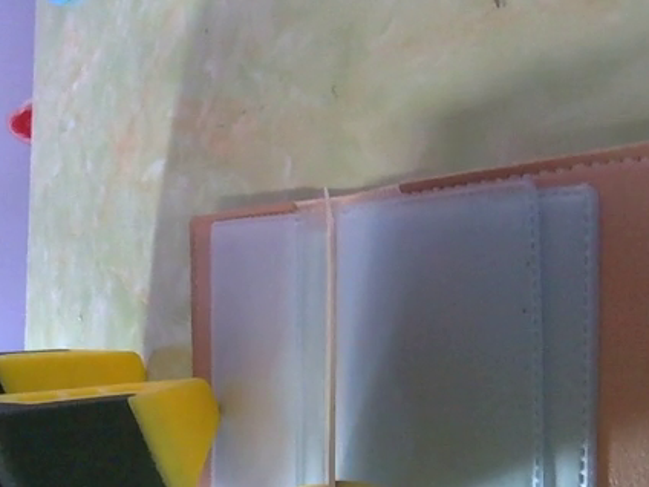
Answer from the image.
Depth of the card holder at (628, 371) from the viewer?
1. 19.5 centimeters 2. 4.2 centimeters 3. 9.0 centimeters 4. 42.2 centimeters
3
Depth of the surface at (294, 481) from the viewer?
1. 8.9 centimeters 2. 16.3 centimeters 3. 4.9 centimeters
2
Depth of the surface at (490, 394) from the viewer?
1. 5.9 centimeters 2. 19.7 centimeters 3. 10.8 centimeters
3
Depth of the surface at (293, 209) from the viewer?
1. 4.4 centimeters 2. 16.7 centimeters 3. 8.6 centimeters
2
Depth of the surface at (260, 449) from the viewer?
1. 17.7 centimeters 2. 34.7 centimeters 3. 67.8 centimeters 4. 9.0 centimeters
1
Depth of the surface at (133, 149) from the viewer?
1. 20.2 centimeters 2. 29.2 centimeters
2
